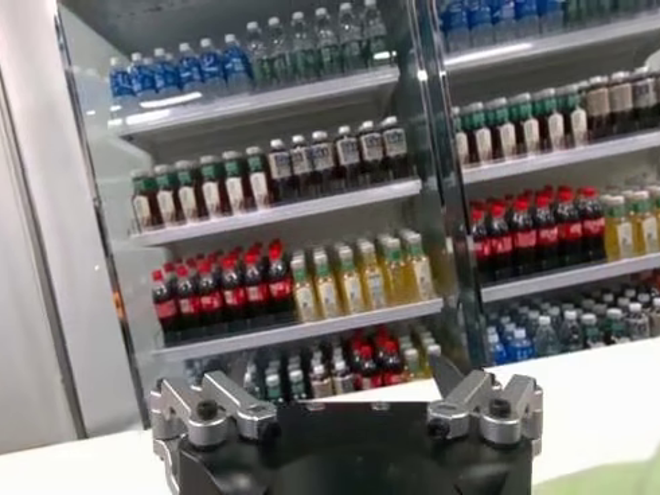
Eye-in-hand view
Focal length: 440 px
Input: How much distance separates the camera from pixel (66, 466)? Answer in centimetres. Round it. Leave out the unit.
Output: 55
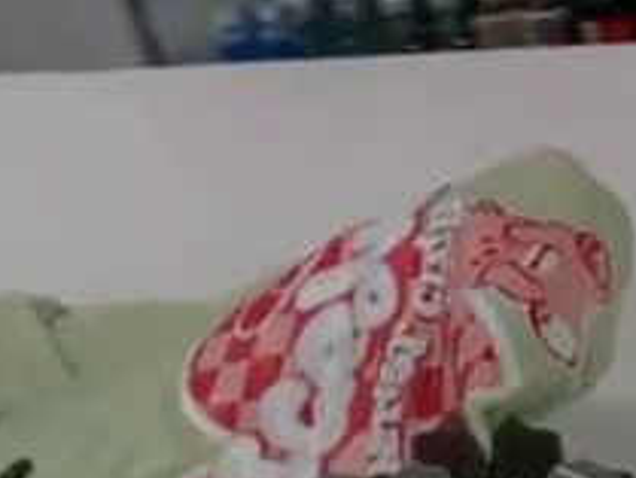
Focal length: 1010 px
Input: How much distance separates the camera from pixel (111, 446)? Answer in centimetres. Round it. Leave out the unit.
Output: 38
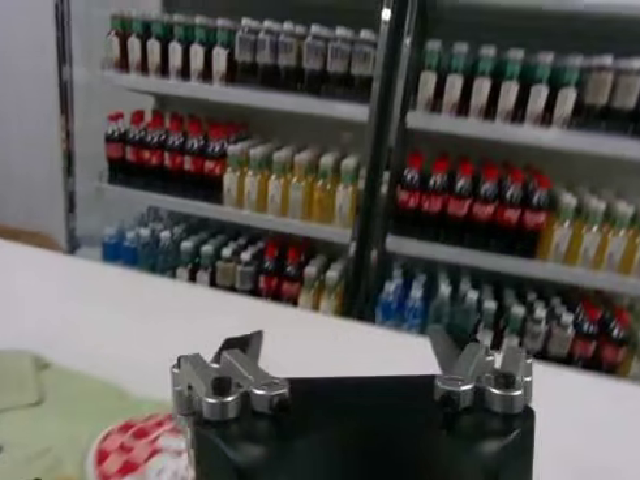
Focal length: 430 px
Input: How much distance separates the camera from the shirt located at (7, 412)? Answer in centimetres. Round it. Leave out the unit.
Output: 38
